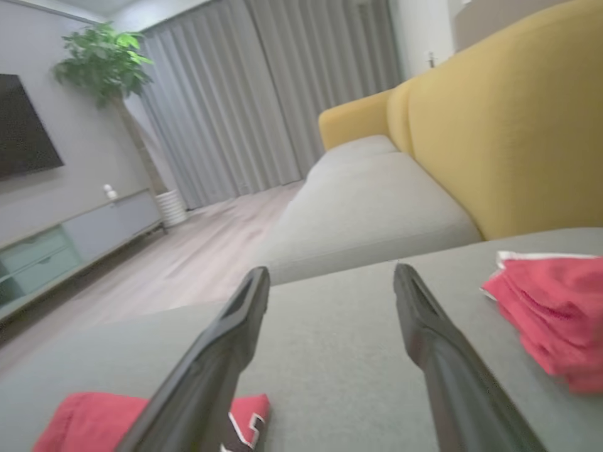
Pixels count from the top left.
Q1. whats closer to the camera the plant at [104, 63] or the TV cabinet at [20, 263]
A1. the TV cabinet

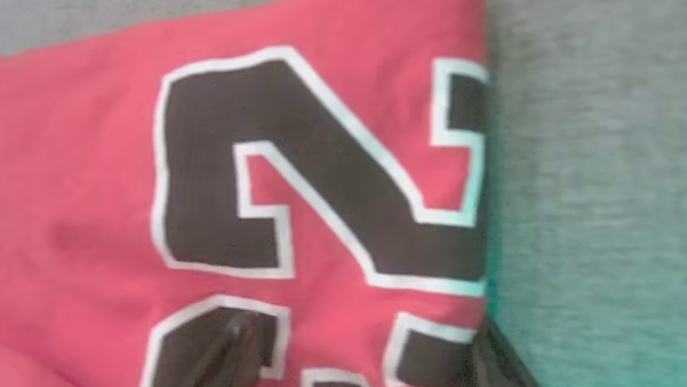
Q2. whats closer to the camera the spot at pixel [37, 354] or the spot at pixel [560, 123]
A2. the spot at pixel [560, 123]

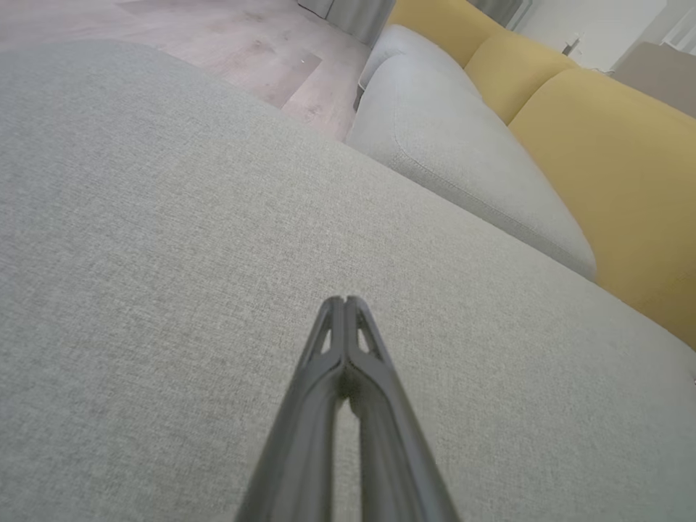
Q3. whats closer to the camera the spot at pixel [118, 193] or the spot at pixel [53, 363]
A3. the spot at pixel [53, 363]

